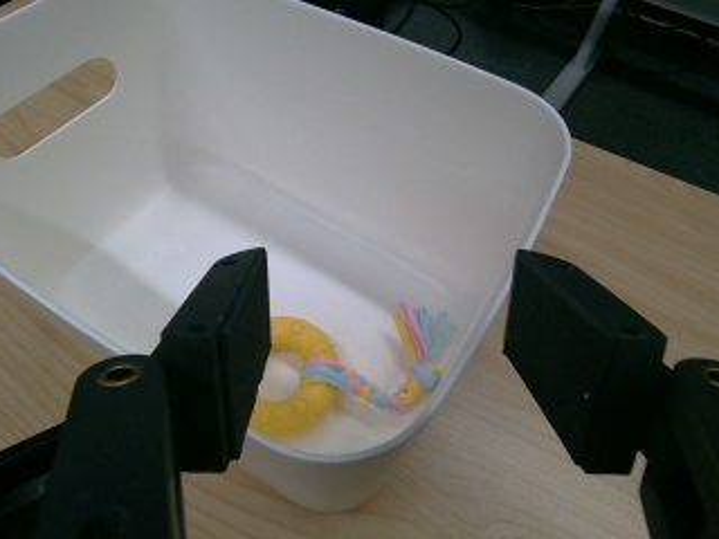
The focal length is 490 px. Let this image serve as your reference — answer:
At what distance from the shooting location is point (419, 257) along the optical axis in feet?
1.055

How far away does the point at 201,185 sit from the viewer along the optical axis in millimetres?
357

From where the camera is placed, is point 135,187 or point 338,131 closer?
point 338,131

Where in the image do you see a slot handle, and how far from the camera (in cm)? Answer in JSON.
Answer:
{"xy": [48, 106], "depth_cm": 41.0}

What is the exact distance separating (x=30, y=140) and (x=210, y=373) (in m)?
0.416

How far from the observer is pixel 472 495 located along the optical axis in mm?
257

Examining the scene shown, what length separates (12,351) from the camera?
0.288 metres

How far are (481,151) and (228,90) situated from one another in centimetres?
17.2

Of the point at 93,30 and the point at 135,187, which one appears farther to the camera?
the point at 135,187

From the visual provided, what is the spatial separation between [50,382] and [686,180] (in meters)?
1.491

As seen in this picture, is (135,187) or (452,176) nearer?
(452,176)

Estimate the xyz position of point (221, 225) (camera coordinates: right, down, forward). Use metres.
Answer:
(-0.098, -0.031, 0.344)

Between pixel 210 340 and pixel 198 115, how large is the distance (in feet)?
0.996

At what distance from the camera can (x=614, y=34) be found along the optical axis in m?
1.650

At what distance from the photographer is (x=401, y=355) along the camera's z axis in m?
0.298

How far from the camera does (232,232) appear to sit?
0.341 metres

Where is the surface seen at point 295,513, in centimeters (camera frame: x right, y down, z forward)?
(-3.3, 12.5, 24.8)

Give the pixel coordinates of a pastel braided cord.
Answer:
[414, 355]

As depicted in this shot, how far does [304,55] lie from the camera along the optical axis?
266 millimetres

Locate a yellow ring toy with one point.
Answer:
(295, 389)
